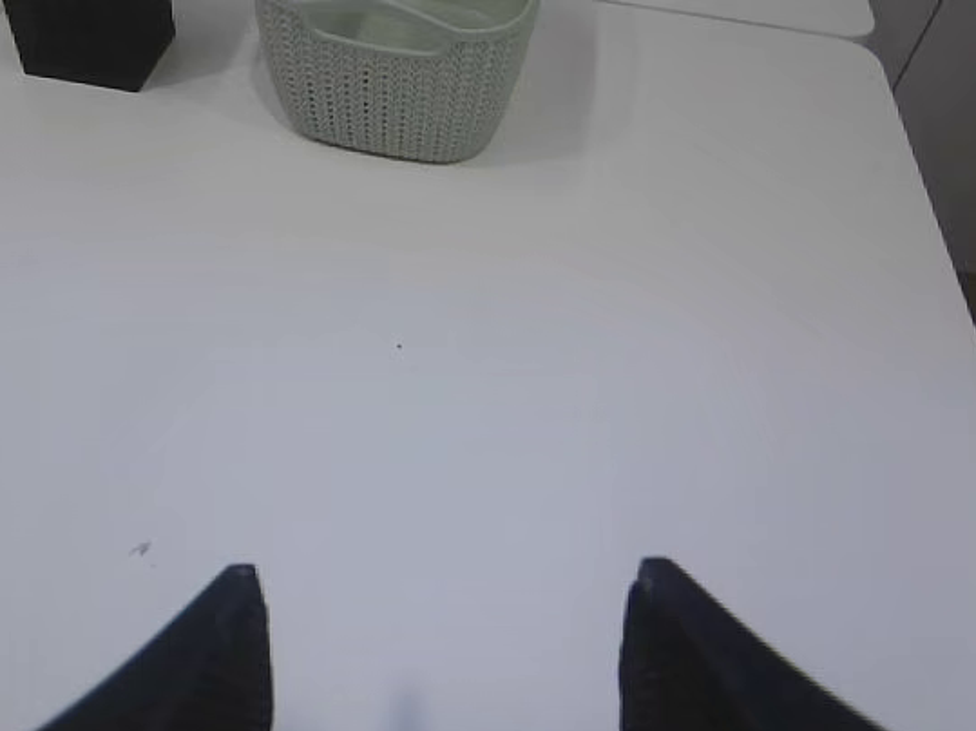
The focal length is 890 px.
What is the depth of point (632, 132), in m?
0.56
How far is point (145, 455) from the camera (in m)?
0.38
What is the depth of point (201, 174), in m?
0.50
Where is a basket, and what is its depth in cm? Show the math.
Location: (408, 80)
Endpoints: (274, 81), (515, 81)
Apparent size = 515 - 274 = 241 px
True size ≈ 13.5 cm
Distance from the camera = focal length * true size / apparent size = 890 * 13.5 / 241 = 49.9 cm
